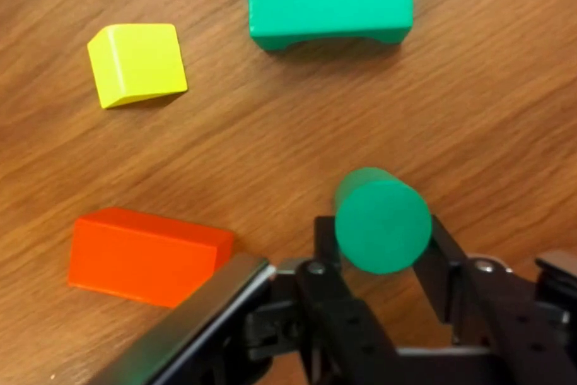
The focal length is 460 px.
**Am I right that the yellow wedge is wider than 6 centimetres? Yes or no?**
no

